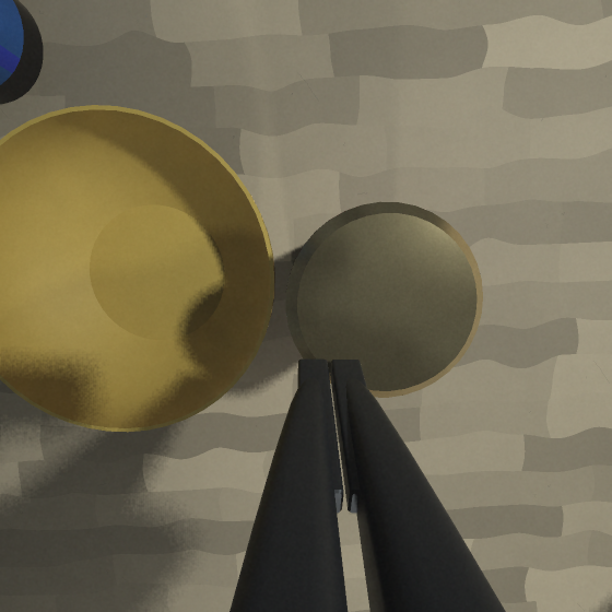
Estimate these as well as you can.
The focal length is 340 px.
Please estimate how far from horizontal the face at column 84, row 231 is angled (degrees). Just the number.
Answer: 33
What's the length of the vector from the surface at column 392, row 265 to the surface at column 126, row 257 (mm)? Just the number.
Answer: 183
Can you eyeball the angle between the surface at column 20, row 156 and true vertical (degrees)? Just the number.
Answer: 9
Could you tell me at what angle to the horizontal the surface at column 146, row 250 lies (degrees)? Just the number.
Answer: 0
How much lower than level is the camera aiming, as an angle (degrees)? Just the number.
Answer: 82
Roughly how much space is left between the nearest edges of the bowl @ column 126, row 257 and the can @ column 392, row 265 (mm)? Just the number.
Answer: 9
